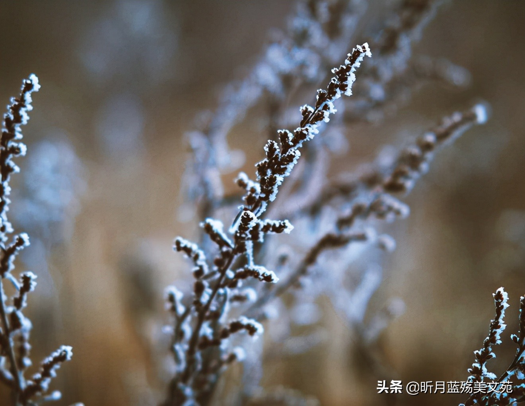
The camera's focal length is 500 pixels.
Query: Give me the depth of the frosted plant sprig @ (244,233).
(1) 29.0 cm
(2) 14.4 cm
(3) 7.2 cm
(4) 58.4 cm
Result: (2)
Query: Quick one: is the frosted plant sprig @ (244,233) under 6 cm wide?
(1) Yes
(2) No
Result: (1)
